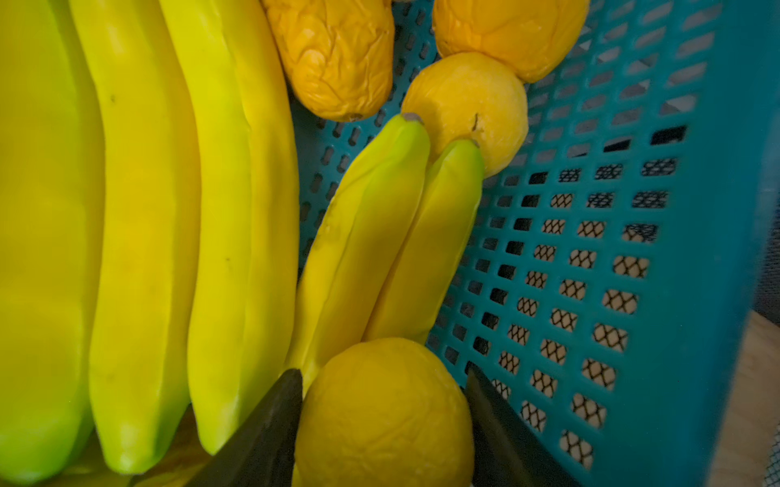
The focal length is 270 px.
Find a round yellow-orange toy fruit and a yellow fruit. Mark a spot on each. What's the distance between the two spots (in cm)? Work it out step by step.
Round yellow-orange toy fruit: at (526, 33), depth ≈ 11.0 cm
Yellow fruit: at (386, 418), depth ≈ 7.0 cm
Offset in the image plane ≈ 13.3 cm
Depth offset = 11.0 − 7.0 = 4.0 cm
Total distance = √(offset in the image plane² + depth offset²) = √(13.3² + 4.0²) = 13.9 cm
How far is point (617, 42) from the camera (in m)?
0.115
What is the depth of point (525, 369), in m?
0.098
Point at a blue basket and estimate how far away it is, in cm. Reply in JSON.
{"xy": [594, 310], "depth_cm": 8.7}
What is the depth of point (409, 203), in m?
0.099
